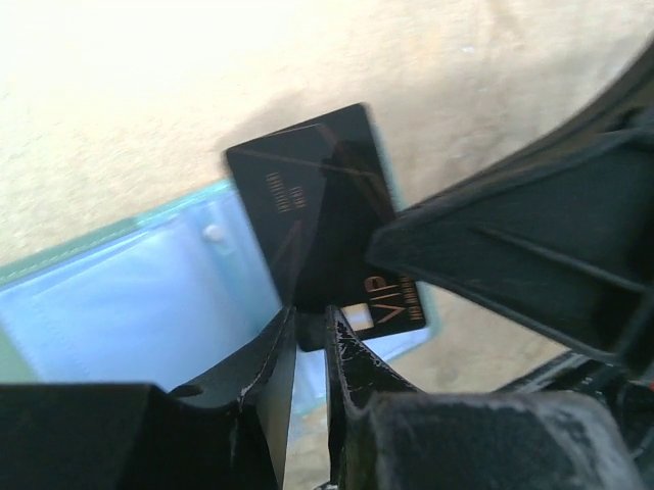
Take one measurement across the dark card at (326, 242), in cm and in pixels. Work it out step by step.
Physical size ≈ 7.0 cm
Endpoints: (293, 126), (345, 305)
Size in pixels = √((345 - 293)² + (305 - 126)²) = 186 px
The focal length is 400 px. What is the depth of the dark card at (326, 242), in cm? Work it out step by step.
Depth = focal length × physical size / size in pixels = 400 × 7.0 / 186 = 15.1 cm
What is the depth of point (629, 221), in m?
0.108
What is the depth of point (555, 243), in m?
0.116
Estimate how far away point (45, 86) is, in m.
0.123
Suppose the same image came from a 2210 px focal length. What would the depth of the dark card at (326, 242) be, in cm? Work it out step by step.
Depth = focal length × physical size / size in pixels = 2210 × 7.0 / 186 = 83.2 cm
